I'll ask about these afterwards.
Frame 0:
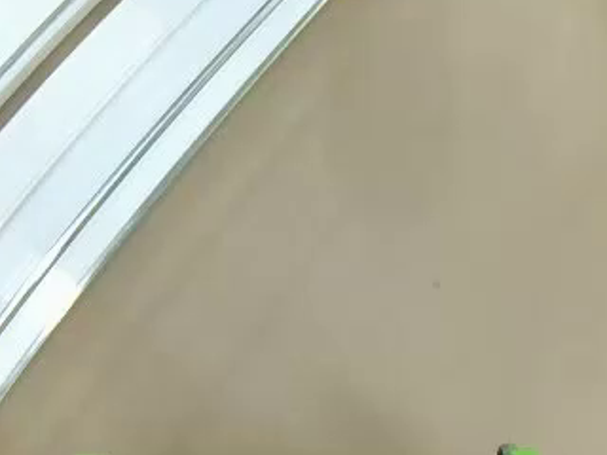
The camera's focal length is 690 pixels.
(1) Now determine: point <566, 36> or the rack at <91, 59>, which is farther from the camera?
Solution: point <566, 36>
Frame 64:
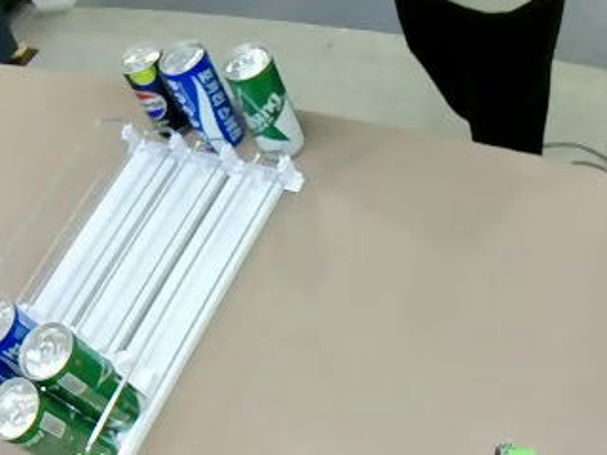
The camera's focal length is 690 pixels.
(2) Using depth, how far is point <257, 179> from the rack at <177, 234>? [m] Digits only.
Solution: 0.104
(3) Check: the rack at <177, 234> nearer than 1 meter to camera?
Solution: Yes.
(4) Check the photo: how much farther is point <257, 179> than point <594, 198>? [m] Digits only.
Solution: 0.119
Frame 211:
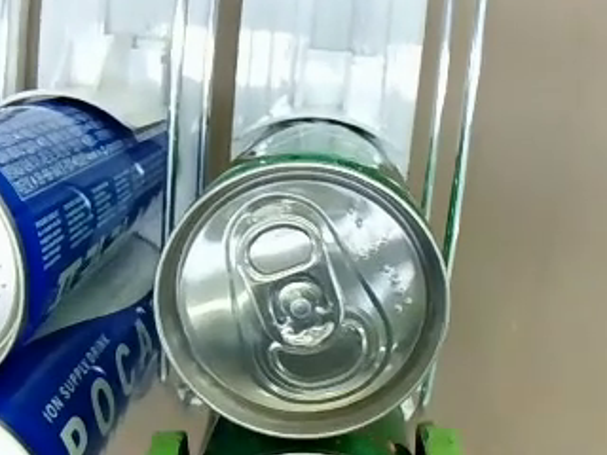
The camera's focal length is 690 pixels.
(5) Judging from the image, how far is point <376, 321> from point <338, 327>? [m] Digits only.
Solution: 0.007
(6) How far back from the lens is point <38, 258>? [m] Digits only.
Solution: 0.126
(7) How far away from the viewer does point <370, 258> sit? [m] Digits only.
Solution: 0.119
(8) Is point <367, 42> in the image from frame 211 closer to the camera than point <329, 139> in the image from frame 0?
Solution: Yes.
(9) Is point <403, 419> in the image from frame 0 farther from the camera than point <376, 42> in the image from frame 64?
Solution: No.
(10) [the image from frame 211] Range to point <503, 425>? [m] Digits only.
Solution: 0.278
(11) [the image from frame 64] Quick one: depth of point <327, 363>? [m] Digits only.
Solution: 0.610
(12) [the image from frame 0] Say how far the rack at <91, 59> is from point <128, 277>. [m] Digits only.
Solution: 0.088
